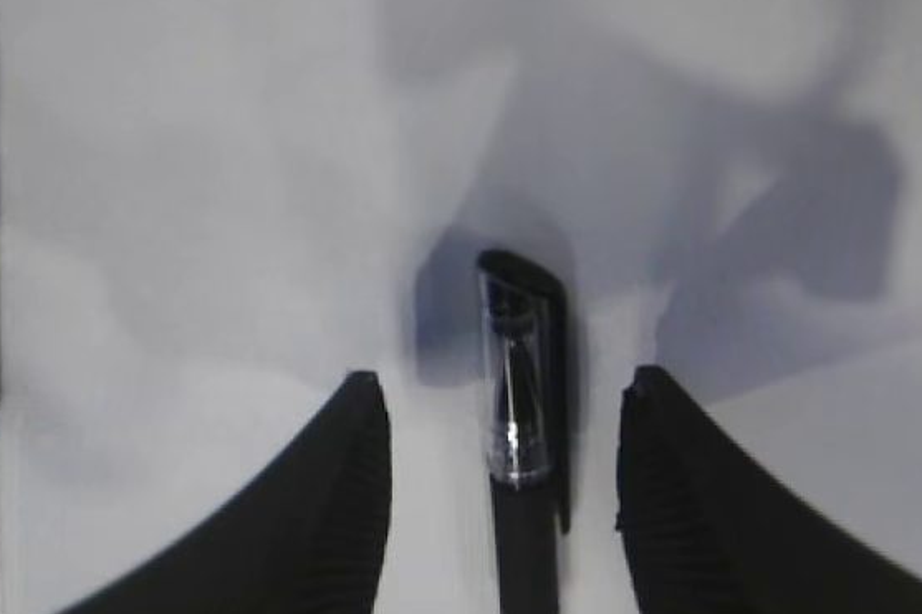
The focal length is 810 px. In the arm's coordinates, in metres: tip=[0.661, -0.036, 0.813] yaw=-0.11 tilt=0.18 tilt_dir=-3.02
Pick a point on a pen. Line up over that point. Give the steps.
Pen: pixel (525, 434)
Spot straight below the gripper: (502, 382)
Gap right in the image ~ 0.004 m
Gap up in the image ~ -0.009 m
Image right, in the arm's axes = (cos(yaw), sin(yaw)) = (cos(-0.11), sin(-0.11)) = (0.994, -0.110)
Image up, in the arm's axes = (-sin(yaw), cos(yaw)) = (0.110, 0.994)
Move = gap right * image right + gap up * image up = 0.004 * (0.994, -0.110) + (-0.009) * (0.110, 0.994) = (0.003, -0.009) m
New position = tip + move = (0.661, -0.036) + (0.003, -0.009) = (0.664, -0.045) m
Length of the move = sqrt(0.003**2 + (-0.009)**2) = 0.009 m
Lined up before moving (within 0.02 m)? 0.009 < 0.02, so yes
